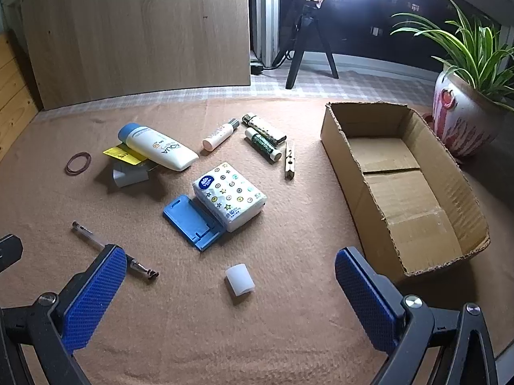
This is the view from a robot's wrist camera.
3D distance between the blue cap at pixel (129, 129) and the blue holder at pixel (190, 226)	17.6cm
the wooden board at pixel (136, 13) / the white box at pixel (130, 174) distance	33.5cm
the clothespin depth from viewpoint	32.4cm
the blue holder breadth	4.3cm
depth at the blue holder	27.6cm
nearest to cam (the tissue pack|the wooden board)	the tissue pack
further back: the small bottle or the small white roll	the small bottle
